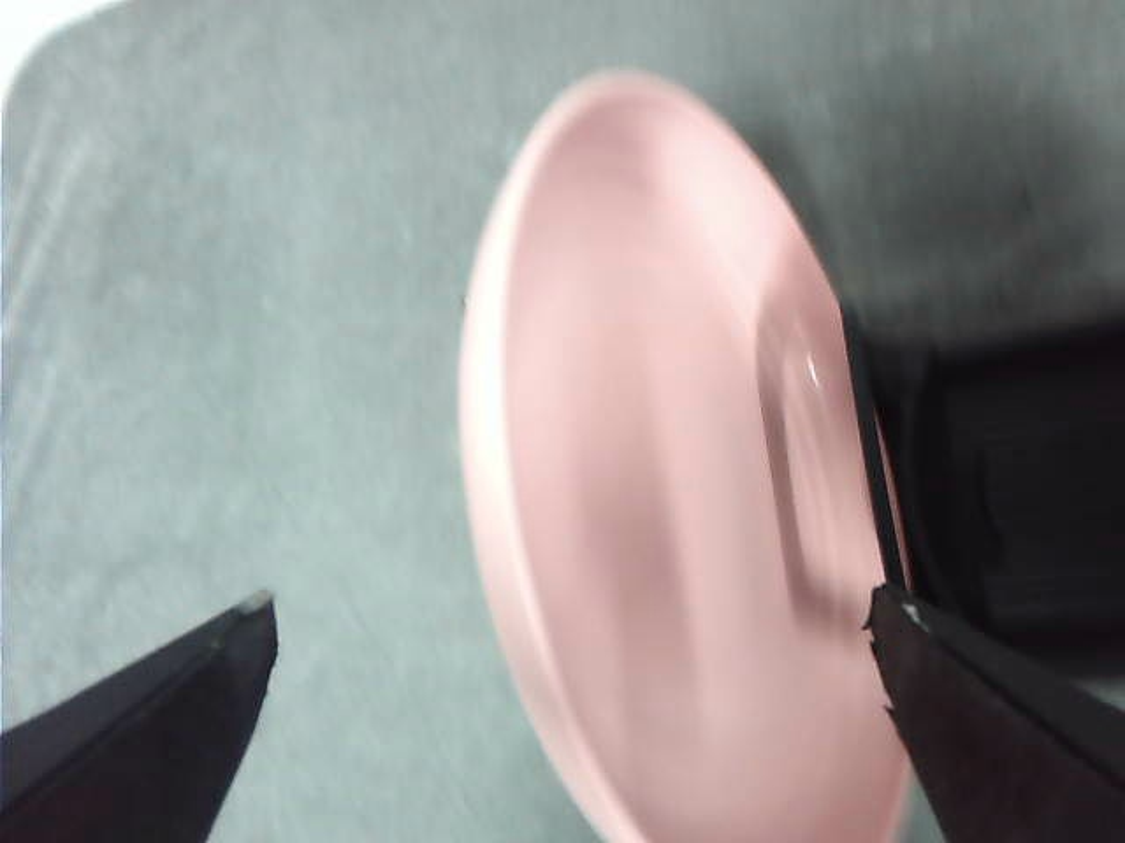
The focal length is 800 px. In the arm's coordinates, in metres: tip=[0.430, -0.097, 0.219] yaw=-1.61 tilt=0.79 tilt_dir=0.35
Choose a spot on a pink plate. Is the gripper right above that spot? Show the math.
Pink plate: pixel (670, 508)
Spot straight below the gripper: (715, 659)
Error right in the picture ≈ -0.008 m
Error up in the picture ≈ 0.039 m
Picture right, in the arm's axes = (cos(yaw), sin(yaw)) = (cos(-1.61), sin(-1.61)) = (-0.039, -0.999)
Picture up, in the arm's axes = (-sin(yaw), cos(yaw)) = (0.999, -0.039)
Move = error right × picture right + error up × picture up = -0.008 × (-0.039, -0.999) + 0.039 × (0.999, -0.039) = (0.039, 0.006) m
Goal = tip + move = (0.430, -0.097) + (0.039, 0.006) = (0.469, -0.091) m
Distance to move = √(0.039² + 0.006²) = 0.039 m
Lined up (within 0.02 m)? 0.039 ≥ 0.02, so no
